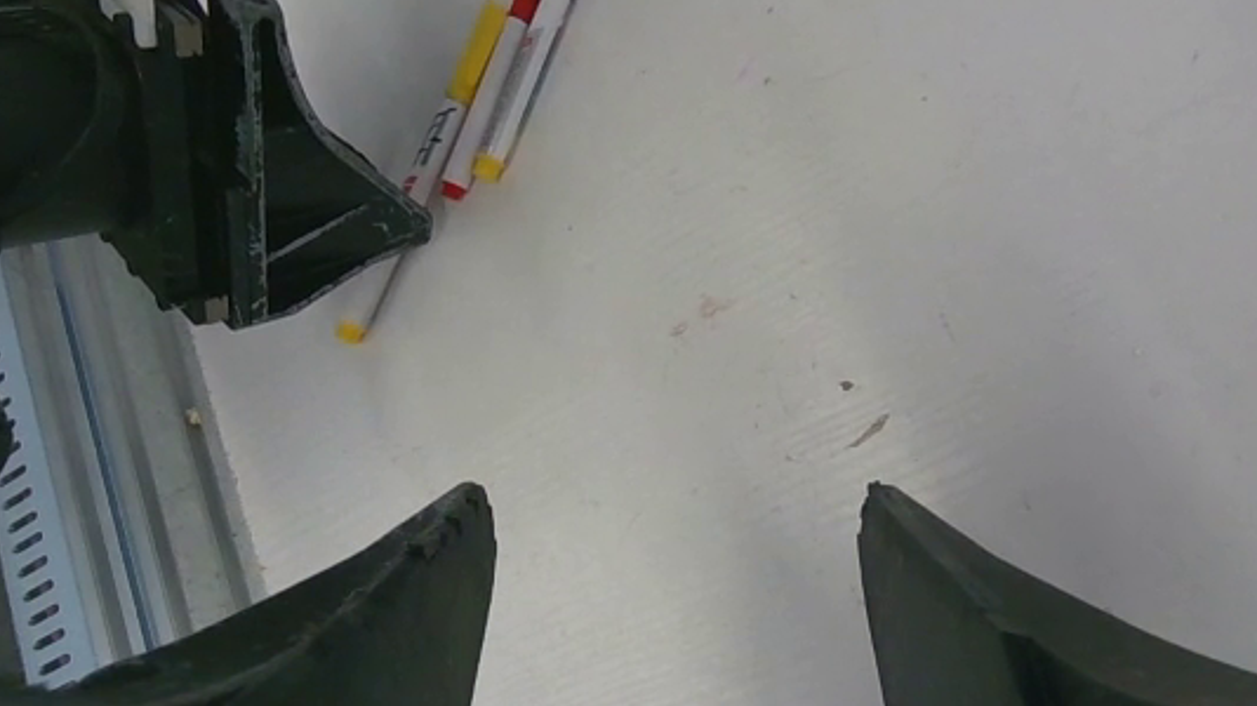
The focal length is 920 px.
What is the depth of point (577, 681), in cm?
30.8
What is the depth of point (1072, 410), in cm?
27.4
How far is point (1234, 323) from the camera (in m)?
0.264
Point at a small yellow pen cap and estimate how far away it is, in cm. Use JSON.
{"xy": [490, 20], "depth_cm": 34.2}
